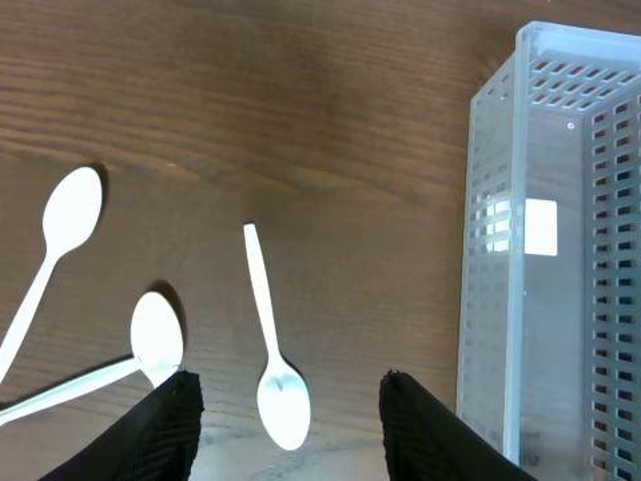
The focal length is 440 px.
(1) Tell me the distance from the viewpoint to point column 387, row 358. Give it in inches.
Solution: About 13.3 in.
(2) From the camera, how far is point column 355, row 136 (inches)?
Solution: About 13.9 in.
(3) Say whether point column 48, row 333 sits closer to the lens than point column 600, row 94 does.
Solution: Yes.
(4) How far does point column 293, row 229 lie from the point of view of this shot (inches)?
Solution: About 13.2 in.
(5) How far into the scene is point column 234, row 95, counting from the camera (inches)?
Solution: About 13.4 in.
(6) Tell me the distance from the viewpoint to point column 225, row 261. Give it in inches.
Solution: About 12.8 in.
